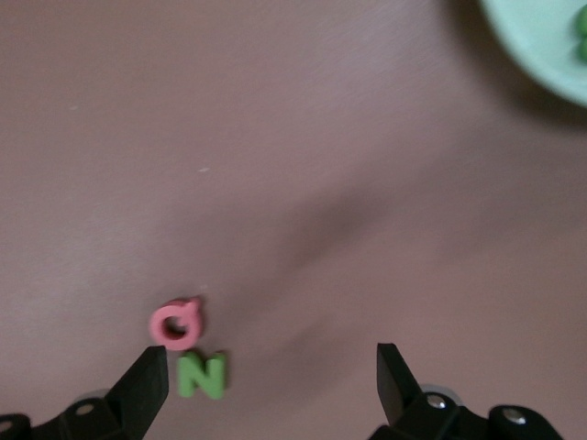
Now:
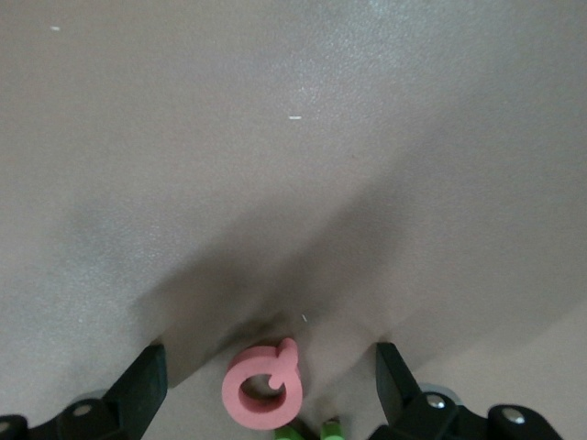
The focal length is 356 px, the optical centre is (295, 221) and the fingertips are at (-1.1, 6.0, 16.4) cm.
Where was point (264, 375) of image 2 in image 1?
[176, 317]
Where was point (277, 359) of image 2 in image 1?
[184, 308]
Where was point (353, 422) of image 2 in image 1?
[234, 355]
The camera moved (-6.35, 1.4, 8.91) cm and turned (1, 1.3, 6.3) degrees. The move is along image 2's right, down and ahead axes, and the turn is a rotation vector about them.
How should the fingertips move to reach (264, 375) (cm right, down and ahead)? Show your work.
In image 1: (176, 317)
Lens distortion: small
Without the rotation = (176, 317) rotated by (-1, -1.3, -6.3) degrees = (178, 338)
Shift in x = 178 − 264 = -86 px
Pixels from centre = 178 − 295 = -117 px
Depth = (focal length × move right − pixels from centre × move ahead) ÷ shift = (356 × (-6.35) − (-117) × 8.91) ÷ (-86) = (-2260.6 − (-1042.47)) ÷ (-86) = -1218.13 ÷ (-86) = 14.2 cm
Right of the camera = (x − centre x) × depth ÷ focal length = (264 − 295) × 14.2 ÷ 356 = -1.2 cm
Down from the camera = (y − centre y) × depth ÷ focal length = (375 − 221) × 14.2 ÷ 356 = 6.1 cm
From the fingertips = (right, down, depth) − fingertips = (-1.2, 6.1, 14.2) − (-1.1, 6.0, 16.4) = (-0.1, 0.1, -2.2) cm
Between the fingers? yes
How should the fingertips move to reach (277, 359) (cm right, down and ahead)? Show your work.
In image 1: (184, 308)
Lens distortion: small
Without the rotation = (184, 308) rotated by (-1, -1.3, -6.3) degrees = (185, 328)
Shift in x = 185 − 277 = -92 px
Pixels from centre = 185 − 295 = -110 px
Depth = (focal length × move right − pixels from centre × move ahead) ÷ shift = (356 × (-6.35) − (-110) × 8.91) ÷ (-92) = (-2260.6 − (-980.1)) ÷ (-92) = -1280.5 ÷ (-92) = 13.9 cm
Right of the camera = (x − centre x) × depth ÷ focal length = (277 − 295) × 13.9 ÷ 356 = -0.7 cm
Down from the camera = (y − centre y) × depth ÷ focal length = (359 − 221) × 13.9 ÷ 356 = 5.4 cm
From the fingertips = (right, down, depth) − fingertips = (-0.7, 5.4, 13.9) − (-1.1, 6.0, 16.4) = (0.4, -0.6, -2.5) cm
Between the fingers? yes
